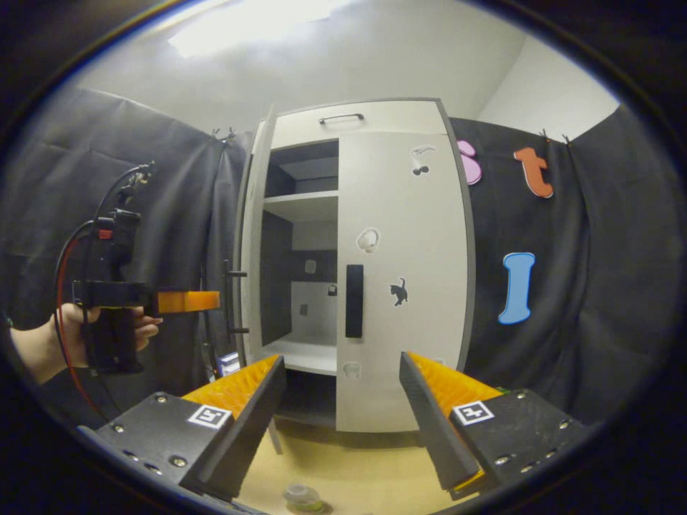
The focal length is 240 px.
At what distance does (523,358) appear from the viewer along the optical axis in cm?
68.3

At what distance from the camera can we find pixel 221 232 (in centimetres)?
88.3

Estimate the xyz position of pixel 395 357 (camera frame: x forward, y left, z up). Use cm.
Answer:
(43.0, -10.9, -23.8)

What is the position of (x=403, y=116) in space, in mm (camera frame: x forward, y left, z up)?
(468, -152, 405)

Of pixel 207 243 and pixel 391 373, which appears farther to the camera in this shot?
pixel 207 243

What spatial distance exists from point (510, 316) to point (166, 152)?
1.498m

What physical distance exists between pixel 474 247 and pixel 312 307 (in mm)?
569

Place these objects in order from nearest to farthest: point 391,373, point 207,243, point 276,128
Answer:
1. point 391,373
2. point 276,128
3. point 207,243

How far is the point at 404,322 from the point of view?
43.1 centimetres

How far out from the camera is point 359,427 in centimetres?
43.5

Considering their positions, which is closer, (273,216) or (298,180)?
(273,216)

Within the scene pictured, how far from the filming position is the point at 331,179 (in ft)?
2.572

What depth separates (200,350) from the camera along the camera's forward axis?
0.842 meters

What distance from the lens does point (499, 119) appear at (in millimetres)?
1288

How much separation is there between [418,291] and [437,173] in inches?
11.21

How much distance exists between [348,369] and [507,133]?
1.228m

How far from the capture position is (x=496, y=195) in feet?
2.389
